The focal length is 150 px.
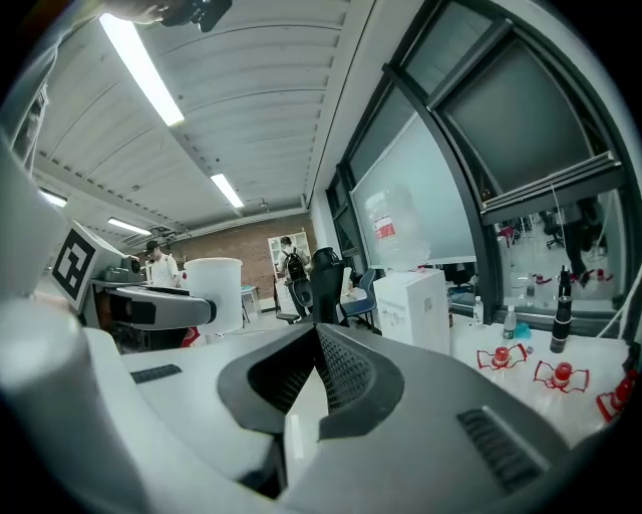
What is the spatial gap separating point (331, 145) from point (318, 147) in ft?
0.915

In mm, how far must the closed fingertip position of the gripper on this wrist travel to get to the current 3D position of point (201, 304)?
99

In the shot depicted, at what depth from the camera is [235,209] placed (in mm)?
3395

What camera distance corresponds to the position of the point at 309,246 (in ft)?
12.959

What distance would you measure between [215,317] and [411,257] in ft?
2.552

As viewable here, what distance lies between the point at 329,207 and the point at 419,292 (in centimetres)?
294.4

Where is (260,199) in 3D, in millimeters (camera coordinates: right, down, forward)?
(-1413, -1321, 3447)

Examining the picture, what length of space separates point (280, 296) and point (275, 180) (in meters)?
2.502

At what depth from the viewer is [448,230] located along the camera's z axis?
0.931 m

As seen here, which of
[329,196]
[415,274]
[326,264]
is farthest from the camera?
[329,196]

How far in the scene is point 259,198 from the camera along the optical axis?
11.262 ft

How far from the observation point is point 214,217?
349.0 centimetres

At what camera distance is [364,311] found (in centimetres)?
151.2

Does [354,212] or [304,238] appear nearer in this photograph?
[354,212]

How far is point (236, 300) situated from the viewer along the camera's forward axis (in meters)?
0.154

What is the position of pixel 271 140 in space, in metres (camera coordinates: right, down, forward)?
(-0.681, -1.649, 1.850)

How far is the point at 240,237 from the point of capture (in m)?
3.742

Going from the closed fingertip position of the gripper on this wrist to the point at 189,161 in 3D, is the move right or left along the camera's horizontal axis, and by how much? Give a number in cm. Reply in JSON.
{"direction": "left", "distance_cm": 176.6}

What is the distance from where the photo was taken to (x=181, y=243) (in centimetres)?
346.0

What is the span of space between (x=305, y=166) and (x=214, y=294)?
3.103 metres

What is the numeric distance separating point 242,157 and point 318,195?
5.818 ft

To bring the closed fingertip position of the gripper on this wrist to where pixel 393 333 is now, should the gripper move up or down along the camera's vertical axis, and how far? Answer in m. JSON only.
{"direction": "down", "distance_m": 0.408}

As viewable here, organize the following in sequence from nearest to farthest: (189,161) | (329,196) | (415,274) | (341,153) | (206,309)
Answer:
(206,309)
(415,274)
(189,161)
(341,153)
(329,196)

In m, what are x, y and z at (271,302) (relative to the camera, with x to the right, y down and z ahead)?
(-1.190, 1.250, 3.649)

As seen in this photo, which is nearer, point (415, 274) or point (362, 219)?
point (415, 274)

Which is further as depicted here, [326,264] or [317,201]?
[317,201]

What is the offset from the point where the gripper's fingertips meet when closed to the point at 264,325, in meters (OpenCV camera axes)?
(-1.092, 1.422, 2.714)
